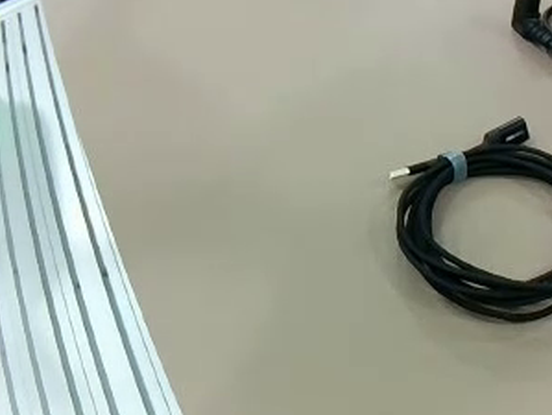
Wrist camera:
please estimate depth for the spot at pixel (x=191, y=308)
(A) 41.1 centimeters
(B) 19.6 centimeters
A
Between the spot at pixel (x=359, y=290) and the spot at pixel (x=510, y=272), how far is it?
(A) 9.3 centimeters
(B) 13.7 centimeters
A
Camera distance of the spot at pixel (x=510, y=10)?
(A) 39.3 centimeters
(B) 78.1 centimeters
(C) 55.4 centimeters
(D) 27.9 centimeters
C
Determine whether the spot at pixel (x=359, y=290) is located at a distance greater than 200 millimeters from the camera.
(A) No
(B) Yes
B
